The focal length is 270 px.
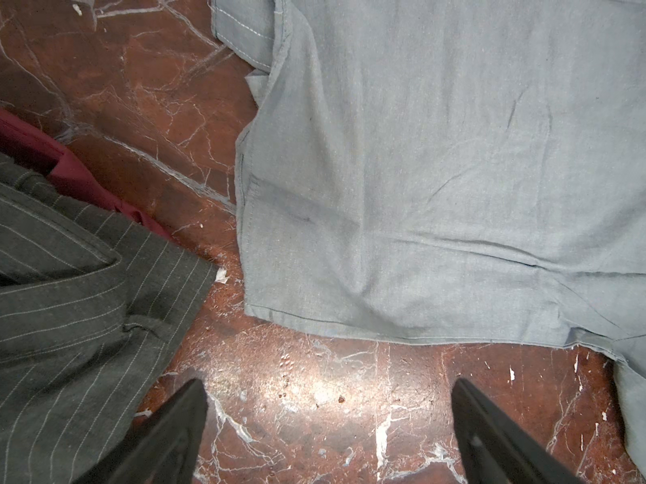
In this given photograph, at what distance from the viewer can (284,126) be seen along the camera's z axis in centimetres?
22.5

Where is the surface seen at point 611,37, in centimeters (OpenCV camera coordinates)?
(30.4, -20.1, 27.8)

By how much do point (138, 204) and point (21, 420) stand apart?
0.137m

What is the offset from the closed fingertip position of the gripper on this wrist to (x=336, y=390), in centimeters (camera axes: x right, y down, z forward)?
(1.0, 7.1, 14.5)

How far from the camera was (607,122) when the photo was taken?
0.905ft

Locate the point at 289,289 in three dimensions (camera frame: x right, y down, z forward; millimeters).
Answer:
(-26, 35, 214)

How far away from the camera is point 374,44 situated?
24.5cm

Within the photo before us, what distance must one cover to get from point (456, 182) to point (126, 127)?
11.21 inches

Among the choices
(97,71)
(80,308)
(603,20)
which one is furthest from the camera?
(603,20)

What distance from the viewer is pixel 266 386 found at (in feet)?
0.759

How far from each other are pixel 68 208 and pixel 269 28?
0.648ft

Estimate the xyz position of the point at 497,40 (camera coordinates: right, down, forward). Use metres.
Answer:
(0.171, -0.184, 0.261)

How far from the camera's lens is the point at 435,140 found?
251mm

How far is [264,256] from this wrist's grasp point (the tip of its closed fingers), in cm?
13.7

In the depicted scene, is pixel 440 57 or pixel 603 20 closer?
pixel 440 57

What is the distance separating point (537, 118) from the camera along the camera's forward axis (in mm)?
265

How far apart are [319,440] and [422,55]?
338mm

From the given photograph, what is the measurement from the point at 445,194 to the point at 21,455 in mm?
331

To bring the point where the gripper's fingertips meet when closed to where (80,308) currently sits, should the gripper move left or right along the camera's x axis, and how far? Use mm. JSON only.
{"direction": "left", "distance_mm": 126}

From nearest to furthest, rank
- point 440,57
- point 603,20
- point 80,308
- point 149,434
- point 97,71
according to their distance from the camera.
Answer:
point 149,434 → point 80,308 → point 97,71 → point 440,57 → point 603,20

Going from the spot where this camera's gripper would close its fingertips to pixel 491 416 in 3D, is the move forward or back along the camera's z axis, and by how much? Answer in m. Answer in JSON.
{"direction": "back", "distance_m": 0.022}

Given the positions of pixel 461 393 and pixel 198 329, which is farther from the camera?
pixel 198 329

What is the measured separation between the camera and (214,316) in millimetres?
227

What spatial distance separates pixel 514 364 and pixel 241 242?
0.913 feet

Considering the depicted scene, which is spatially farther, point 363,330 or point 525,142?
point 525,142

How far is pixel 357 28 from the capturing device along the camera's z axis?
24.2 centimetres

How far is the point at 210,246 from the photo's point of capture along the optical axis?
0.746 feet
